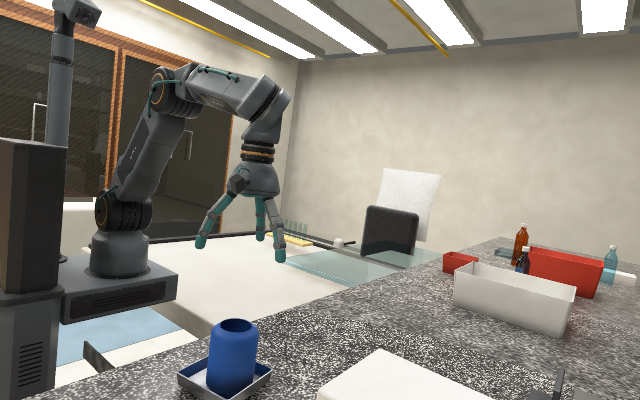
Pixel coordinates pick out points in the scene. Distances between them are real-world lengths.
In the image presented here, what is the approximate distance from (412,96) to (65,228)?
197.39 inches

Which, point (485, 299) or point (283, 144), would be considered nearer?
point (485, 299)

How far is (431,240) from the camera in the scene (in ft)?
18.755

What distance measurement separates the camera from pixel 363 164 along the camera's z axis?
645.4 cm

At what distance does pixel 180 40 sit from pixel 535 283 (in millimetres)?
5242

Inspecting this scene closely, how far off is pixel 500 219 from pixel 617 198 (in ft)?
4.268

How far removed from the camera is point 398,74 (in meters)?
6.072

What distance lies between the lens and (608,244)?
442.1 centimetres

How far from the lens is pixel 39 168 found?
77.1 centimetres

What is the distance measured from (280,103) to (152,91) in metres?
0.366

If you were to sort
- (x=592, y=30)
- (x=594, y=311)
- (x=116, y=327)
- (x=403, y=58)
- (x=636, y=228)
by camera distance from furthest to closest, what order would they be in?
(x=403, y=58) > (x=636, y=228) > (x=592, y=30) > (x=116, y=327) > (x=594, y=311)

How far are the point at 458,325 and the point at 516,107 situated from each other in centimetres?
476.7

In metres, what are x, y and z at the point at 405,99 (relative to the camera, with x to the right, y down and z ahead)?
(1.390, -1.634, 5.994)

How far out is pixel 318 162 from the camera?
23.122 ft

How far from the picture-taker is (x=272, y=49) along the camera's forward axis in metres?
6.433

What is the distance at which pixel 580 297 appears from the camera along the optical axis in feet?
5.555

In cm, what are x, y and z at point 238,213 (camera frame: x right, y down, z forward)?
(-141.8, 23.5, 641.6)

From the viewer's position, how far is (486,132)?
525.2 cm

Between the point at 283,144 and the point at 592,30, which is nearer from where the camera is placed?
the point at 592,30

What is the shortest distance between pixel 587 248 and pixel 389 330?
467.3 centimetres

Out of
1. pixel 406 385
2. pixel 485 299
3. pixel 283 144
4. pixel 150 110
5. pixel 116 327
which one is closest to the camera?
pixel 406 385

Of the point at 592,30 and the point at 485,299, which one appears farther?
the point at 592,30

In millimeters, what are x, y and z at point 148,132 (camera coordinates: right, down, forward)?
(-399, -157, 858)
